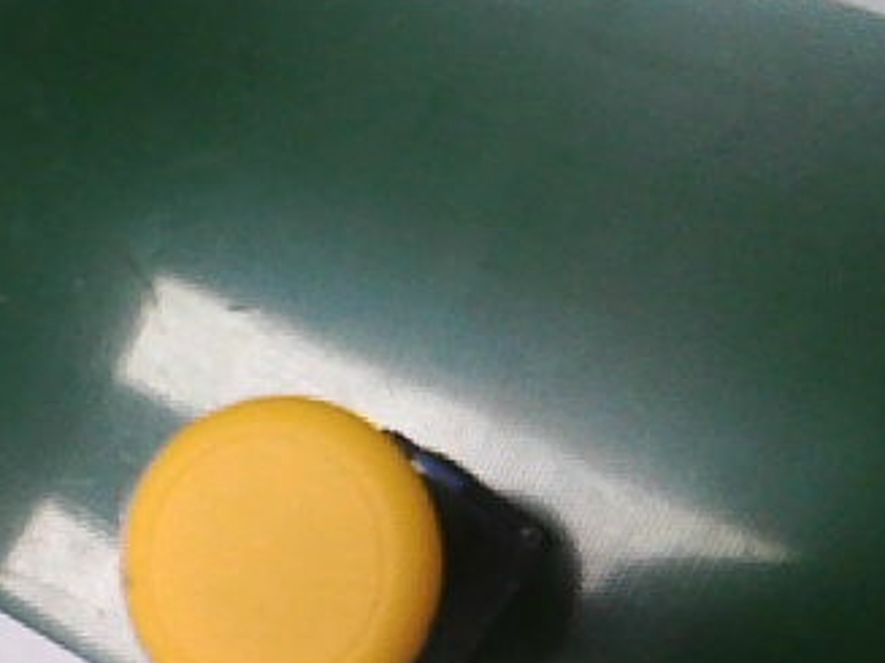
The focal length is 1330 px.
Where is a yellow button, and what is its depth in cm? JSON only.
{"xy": [285, 550], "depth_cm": 14.7}
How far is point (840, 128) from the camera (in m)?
0.203
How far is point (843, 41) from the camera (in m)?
0.203
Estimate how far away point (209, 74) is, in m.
0.241
